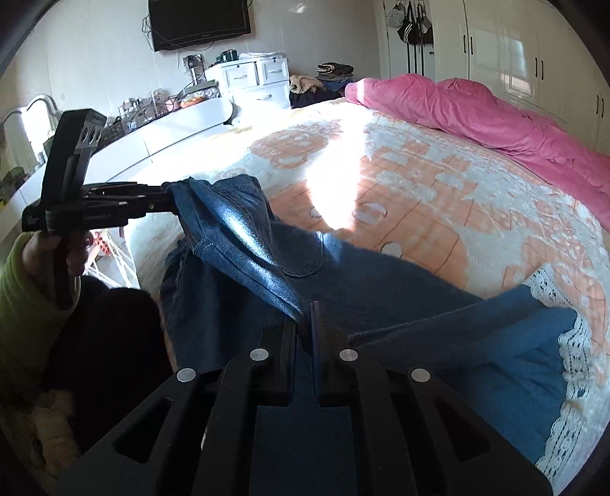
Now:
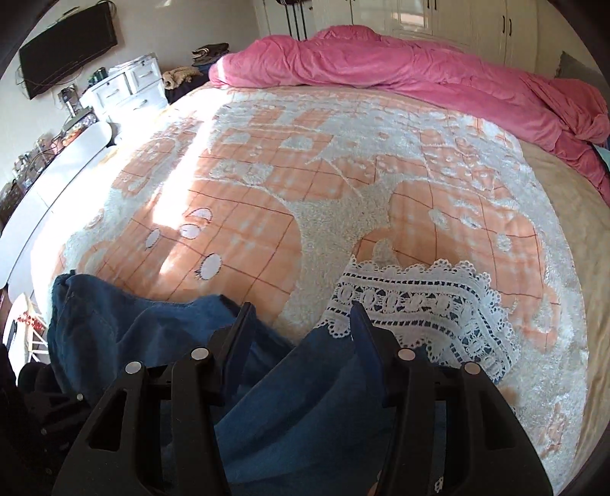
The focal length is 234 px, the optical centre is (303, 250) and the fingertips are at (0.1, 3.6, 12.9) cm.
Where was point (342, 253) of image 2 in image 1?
[496, 274]
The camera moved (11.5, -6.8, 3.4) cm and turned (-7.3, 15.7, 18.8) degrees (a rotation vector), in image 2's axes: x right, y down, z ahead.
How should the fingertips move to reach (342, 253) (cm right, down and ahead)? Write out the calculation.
Same point in image 1: (496, 274)
Lens distortion: too large to triangulate
Depth ~ 21.4 cm
Right of the camera = (x - centre x) * depth / focal length = (342 - 303) * 21.4 / 234 = 3.6 cm
Down from the camera = (y - centre y) * depth / focal length = (253 - 250) * 21.4 / 234 = 0.3 cm
From the fingertips = (right, down, depth) - fingertips = (3.6, 0.3, 21.4) - (0.1, 3.6, 12.9) = (3.5, -3.3, 8.5) cm
Between the fingers? no
